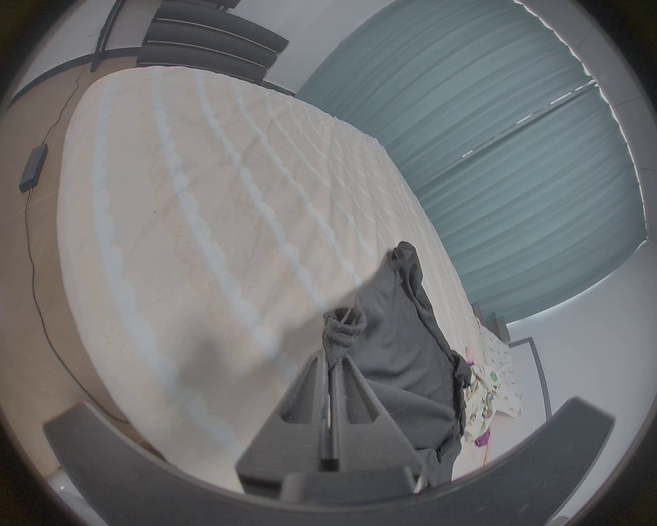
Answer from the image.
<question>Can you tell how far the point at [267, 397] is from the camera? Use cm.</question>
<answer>It's roughly 11.7 centimetres from the lens.</answer>
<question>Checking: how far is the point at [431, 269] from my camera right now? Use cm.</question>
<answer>Approximately 58.8 centimetres.</answer>
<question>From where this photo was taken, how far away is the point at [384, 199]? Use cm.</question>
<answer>Somewhere near 50.3 centimetres.</answer>
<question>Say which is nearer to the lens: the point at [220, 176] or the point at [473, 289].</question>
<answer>The point at [220, 176] is closer to the camera.</answer>
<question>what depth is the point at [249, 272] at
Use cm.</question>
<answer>Approximately 15.3 centimetres.</answer>
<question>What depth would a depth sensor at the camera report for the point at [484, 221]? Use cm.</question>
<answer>I'd say 115.9 centimetres.</answer>
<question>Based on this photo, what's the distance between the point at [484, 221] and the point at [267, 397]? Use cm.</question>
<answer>That's roughly 176.7 centimetres.</answer>
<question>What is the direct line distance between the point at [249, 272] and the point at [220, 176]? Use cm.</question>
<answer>Straight line: 11.3 centimetres.</answer>
